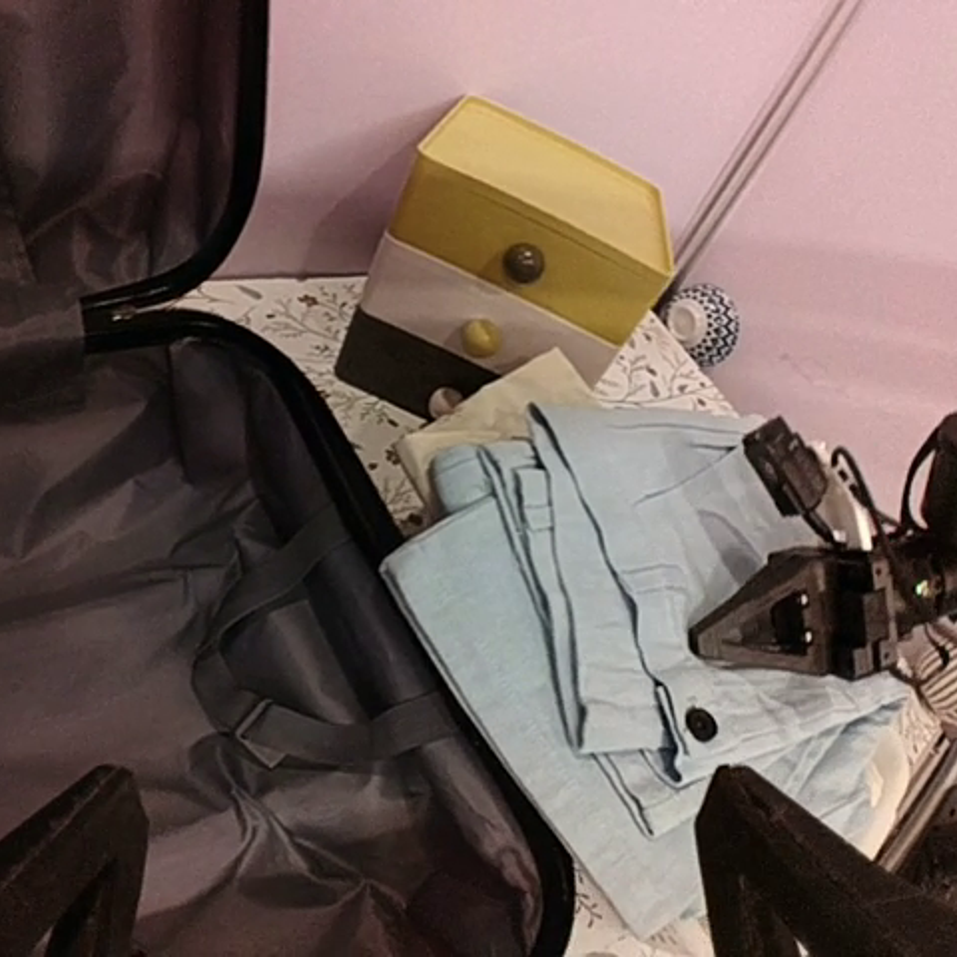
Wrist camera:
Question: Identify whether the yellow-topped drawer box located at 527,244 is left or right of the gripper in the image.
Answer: For the yellow-topped drawer box located at 527,244, it's right.

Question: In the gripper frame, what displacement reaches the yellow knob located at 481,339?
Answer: The hand-frame displacement from the fingertips to the yellow knob located at 481,339 is 0.043 m right, 0.038 m down and 0.423 m forward.

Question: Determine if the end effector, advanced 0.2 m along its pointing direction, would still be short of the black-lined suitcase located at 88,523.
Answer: yes

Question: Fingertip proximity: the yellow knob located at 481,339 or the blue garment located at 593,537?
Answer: My pick is the blue garment.

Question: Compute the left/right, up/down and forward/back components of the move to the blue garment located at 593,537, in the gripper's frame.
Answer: In the end effector's own frame, reaching the blue garment located at 593,537 takes a move of 0.091 m right, 0.097 m down and 0.242 m forward.

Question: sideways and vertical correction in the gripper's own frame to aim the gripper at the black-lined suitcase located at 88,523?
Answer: The in-plane displacement from the gripper axis to the black-lined suitcase located at 88,523 amounts to 0.212 m left and 0.113 m down.

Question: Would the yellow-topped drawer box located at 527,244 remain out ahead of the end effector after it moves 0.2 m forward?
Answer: yes

